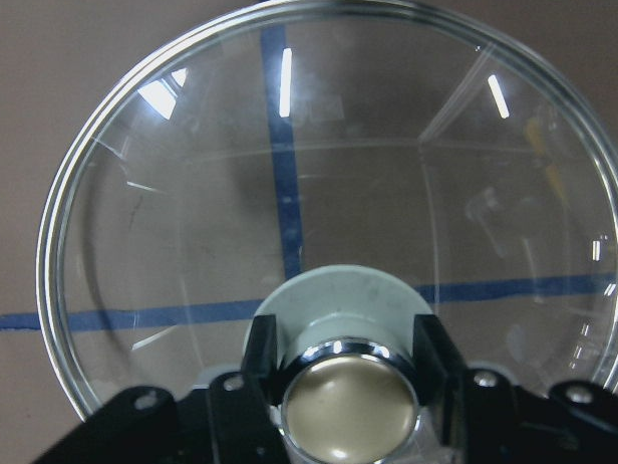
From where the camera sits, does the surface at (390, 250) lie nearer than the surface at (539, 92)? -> no
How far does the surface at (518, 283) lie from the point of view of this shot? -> 8.2 inches
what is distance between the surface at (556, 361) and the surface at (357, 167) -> 5.0 inches
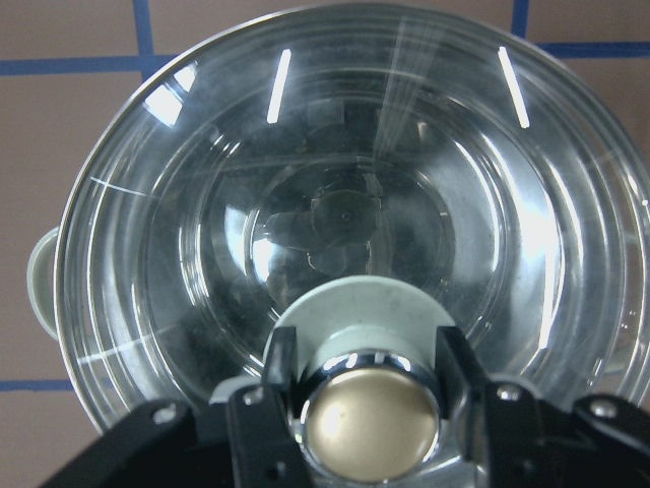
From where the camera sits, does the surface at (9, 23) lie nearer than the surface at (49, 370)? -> yes
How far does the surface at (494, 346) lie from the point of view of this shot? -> 9.7 inches
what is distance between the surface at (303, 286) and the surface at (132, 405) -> 4.5 inches
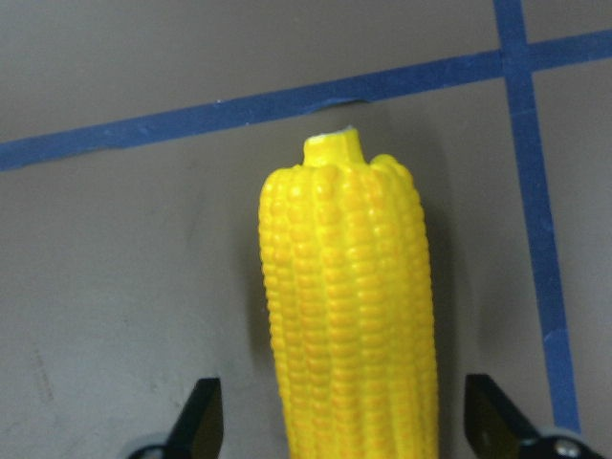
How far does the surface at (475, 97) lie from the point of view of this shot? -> 6.1 inches
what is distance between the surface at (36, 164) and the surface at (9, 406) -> 3.6 inches
